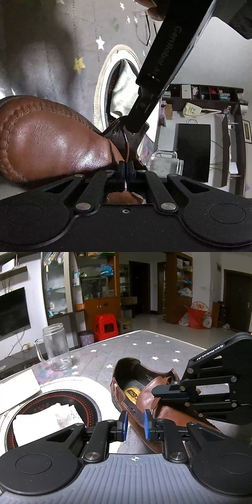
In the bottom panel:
farther item, point (147, 284) vs point (111, 353) = point (147, 284)
farther item, point (72, 315) vs the starred worktop @ (136, 343) = point (72, 315)
farther item, point (157, 337) vs point (167, 360) = point (157, 337)
